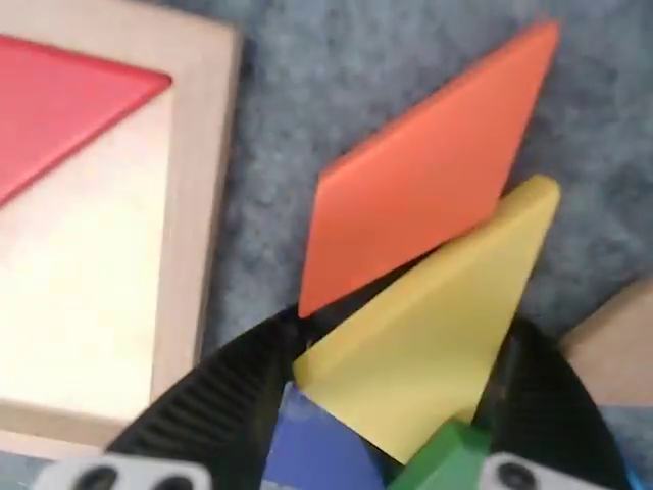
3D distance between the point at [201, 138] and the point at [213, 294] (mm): 44
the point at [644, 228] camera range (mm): 99
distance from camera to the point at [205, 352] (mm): 125
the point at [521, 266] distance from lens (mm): 93
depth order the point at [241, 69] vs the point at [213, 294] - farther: point at [213, 294]
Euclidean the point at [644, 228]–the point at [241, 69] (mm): 90
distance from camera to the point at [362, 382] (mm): 105
